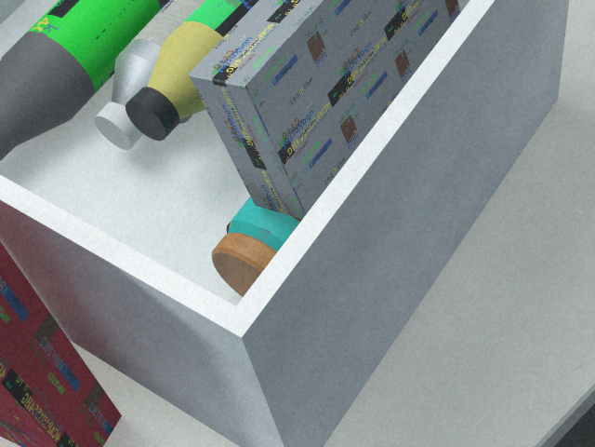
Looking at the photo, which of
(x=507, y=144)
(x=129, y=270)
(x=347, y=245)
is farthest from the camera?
(x=507, y=144)

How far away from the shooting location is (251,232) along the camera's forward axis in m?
0.567

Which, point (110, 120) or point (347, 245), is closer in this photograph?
point (347, 245)

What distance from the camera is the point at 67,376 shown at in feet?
1.696

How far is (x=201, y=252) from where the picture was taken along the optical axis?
63.5cm

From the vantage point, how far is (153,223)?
0.652 metres

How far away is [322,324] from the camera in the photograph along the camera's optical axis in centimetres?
47.8

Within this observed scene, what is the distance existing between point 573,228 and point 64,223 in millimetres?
312

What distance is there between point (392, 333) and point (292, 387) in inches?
4.49

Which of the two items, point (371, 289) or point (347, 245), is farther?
point (371, 289)

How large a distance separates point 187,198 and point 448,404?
0.701ft

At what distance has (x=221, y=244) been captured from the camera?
22.50 inches

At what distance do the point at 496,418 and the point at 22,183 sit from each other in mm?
343

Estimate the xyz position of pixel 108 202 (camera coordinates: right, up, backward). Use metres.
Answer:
(-0.122, 0.014, -0.666)

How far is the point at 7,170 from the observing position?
2.270ft

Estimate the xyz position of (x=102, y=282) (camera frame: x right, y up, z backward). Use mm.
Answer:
(-89, -27, -469)

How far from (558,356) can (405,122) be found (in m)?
0.188

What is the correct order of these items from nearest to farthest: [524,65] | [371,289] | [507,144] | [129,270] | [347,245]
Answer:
1. [129,270]
2. [347,245]
3. [371,289]
4. [524,65]
5. [507,144]

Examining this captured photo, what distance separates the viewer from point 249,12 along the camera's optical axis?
20.75 inches

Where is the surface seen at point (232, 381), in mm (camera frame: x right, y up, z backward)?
(-29, -71, -467)

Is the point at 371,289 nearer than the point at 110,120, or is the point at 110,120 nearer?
the point at 371,289

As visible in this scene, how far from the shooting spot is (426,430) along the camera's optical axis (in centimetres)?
55.7

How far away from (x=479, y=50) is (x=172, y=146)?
25.3 centimetres
